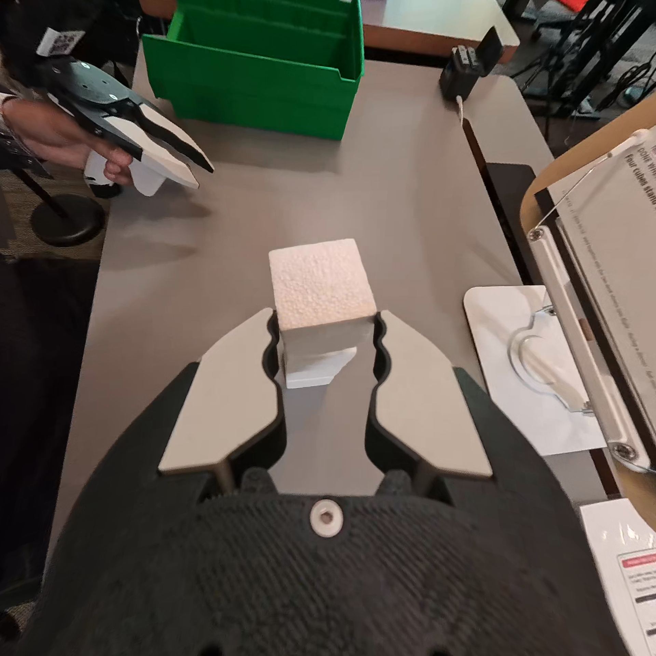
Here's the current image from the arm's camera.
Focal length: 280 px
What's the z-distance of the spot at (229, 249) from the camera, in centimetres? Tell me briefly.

Around 36.7 cm.

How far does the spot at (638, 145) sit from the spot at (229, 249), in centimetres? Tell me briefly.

approx 40.8 cm

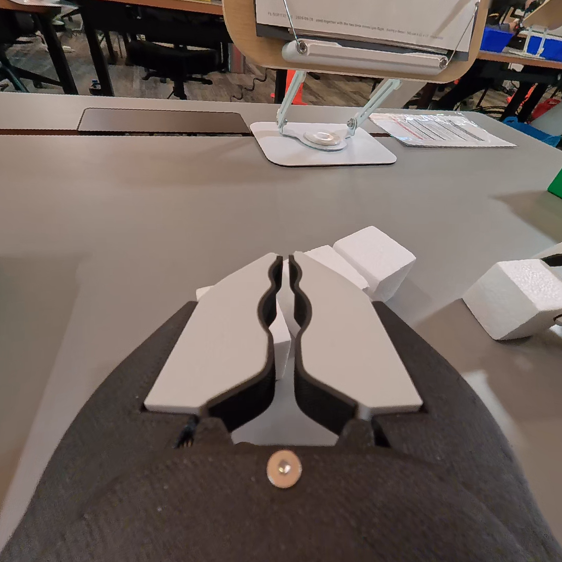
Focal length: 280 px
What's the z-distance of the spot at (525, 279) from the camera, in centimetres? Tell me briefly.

Around 21.7 cm.

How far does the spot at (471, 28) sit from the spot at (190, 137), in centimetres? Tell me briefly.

approx 40.6 cm

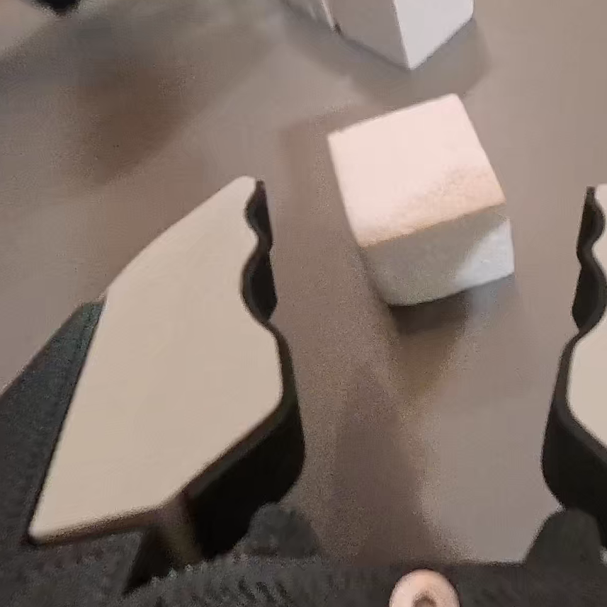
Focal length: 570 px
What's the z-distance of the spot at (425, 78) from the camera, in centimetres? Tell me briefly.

Around 25.4 cm.

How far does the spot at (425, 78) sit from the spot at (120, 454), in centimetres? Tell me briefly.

approx 23.0 cm

